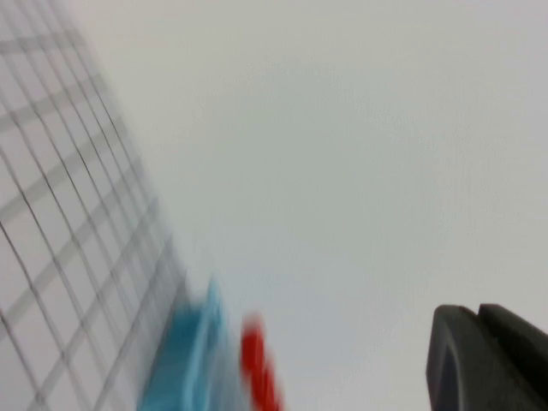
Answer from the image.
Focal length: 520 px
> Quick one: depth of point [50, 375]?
31.8 cm
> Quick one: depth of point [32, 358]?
30.5 cm
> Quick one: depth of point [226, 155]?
65.7 cm
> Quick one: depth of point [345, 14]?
60.9 cm
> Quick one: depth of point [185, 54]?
62.0 cm
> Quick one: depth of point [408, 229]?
68.4 cm
